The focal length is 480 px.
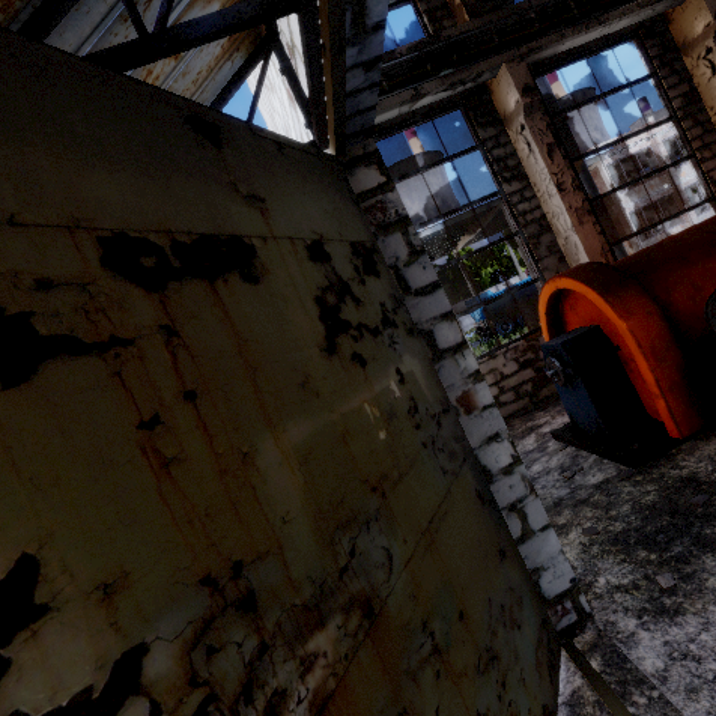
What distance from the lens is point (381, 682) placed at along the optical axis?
71.4 inches

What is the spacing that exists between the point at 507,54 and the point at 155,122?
30.4ft

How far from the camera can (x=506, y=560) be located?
3172mm

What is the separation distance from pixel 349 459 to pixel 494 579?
4.74 ft

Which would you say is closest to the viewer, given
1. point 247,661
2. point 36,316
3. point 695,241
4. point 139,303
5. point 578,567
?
point 36,316

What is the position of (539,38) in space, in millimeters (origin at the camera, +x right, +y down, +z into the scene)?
(3590, -6308, 8860)

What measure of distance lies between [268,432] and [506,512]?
229cm

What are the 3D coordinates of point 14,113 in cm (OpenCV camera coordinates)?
(-98, -71, 147)

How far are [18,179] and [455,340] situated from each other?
264cm

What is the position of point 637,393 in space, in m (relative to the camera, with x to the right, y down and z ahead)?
(3.62, 0.45, 5.90)

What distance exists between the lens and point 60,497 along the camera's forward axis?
1200mm

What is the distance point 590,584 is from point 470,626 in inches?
79.8

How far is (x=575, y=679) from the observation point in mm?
3133

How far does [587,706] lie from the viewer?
9.57 feet

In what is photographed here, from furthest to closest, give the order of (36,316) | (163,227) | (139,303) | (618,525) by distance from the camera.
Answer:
1. (618,525)
2. (163,227)
3. (139,303)
4. (36,316)

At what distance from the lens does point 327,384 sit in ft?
7.36

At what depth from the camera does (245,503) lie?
63.7 inches

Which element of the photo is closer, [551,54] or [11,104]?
[11,104]

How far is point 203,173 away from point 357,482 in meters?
1.48

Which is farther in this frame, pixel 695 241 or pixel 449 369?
pixel 695 241

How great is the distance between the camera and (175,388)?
5.13 feet

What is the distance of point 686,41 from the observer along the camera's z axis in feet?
31.6

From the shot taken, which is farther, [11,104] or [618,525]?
[618,525]
